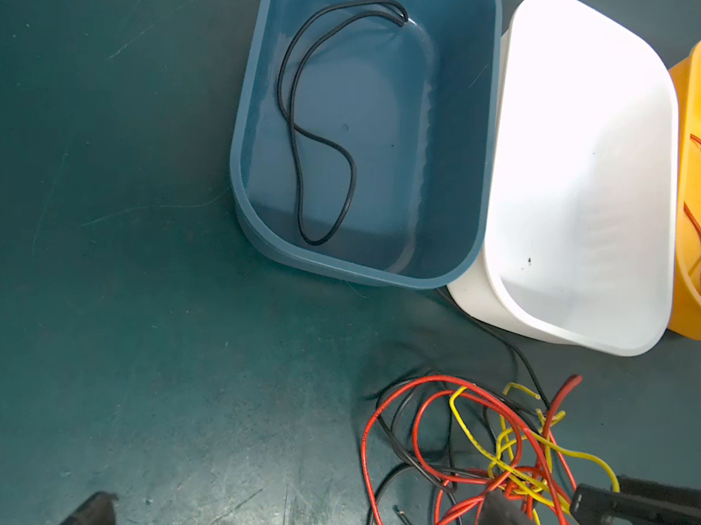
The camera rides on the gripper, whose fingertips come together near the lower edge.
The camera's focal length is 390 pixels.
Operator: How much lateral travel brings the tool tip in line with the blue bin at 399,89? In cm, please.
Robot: 9.1 to the right
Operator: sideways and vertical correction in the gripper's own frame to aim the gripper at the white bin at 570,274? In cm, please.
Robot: 24.7 to the right, 5.0 down
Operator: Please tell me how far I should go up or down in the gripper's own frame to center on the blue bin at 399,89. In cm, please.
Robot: 8.5 up
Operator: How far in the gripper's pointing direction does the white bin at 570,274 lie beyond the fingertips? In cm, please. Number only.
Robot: 25.0
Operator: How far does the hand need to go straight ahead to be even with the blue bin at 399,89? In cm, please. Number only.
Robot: 29.3
